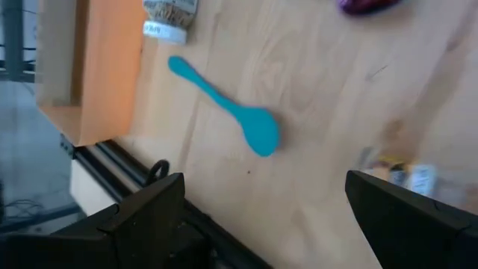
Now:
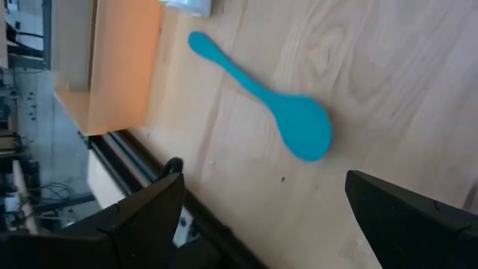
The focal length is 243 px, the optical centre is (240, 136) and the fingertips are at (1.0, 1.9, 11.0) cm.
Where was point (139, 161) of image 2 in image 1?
[126, 166]
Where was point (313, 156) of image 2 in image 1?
[268, 152]
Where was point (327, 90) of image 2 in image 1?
[276, 104]
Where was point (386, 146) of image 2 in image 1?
[316, 142]
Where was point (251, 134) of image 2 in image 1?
[223, 139]
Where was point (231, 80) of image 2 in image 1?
[206, 96]
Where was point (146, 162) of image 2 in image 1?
[132, 167]
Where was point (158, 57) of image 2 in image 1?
[141, 76]
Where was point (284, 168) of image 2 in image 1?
[249, 163]
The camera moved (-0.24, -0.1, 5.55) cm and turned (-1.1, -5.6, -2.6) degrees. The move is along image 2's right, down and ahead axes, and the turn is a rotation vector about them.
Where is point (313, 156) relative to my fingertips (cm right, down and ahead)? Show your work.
Match in image 1: (268, 152)
Lens distortion: small
Without the rotation = (268, 152) rotated by (1.1, 5.6, 2.6) degrees = (292, 149)
Parallax in x = 292 − 313 = -21 px
Pixels from centre = 292 − 240 = 52 px
Depth = (focal length × move right − pixels from centre × move ahead) / parallax = (243 × (-0.24) − 52 × 5.55) / (-21) = (-58.32 − 288.6) / (-21) = -346.92 / (-21) = 16.5 cm
Right of the camera = (x − centre x) × depth / focal length = (313 − 240) × 16.5 / 243 = 5.0 cm
Down from the camera = (y − centre y) × depth / focal length = (156 − 136) × 16.5 / 243 = 1.4 cm
Offset = (right, down, depth) − fingertips = (5.0, 1.4, 16.5) − (1.0, 1.9, 11.0) = (4.0, -0.5, 5.5) cm
Between the fingers? no
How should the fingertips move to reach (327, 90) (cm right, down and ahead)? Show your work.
Match in image 1: (276, 104)
Lens distortion: small
Without the rotation = (276, 104) rotated by (1.1, 5.6, 2.6) degrees = (302, 101)
Parallax in x = 302 − 327 = -25 px
Pixels from centre = 302 − 240 = 62 px
Depth = (focal length × move right − pixels from centre × move ahead) / parallax = (243 × (-0.24) − 62 × 5.55) / (-25) = (-58.32 − 344.1) / (-25) = -402.42 / (-25) = 16.1 cm
Right of the camera = (x − centre x) × depth / focal length = (327 − 240) × 16.1 / 243 = 5.8 cm
Down from the camera = (y − centre y) × depth / focal length = (90 − 136) × 16.1 / 243 = -3.0 cm
Offset = (right, down, depth) − fingertips = (5.8, -3.0, 16.1) − (1.0, 1.9, 11.0) = (4.8, -4.9, 5.1) cm
Between the fingers? no
